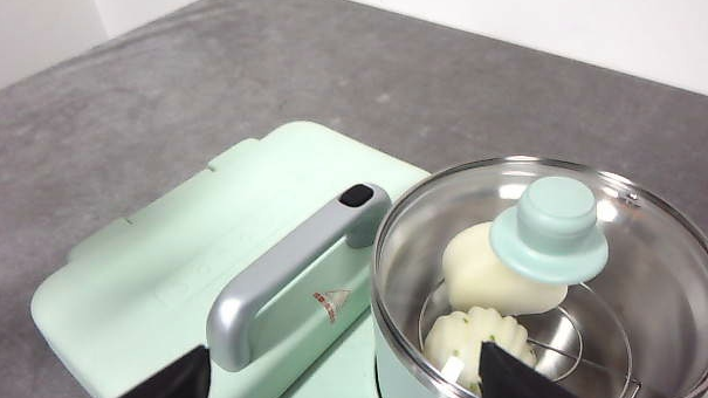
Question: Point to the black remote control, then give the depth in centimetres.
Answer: This photo doesn't show any black remote control.

Question: Where's the lid knob at 548,235 relative to the claw, left or right?
Answer: right

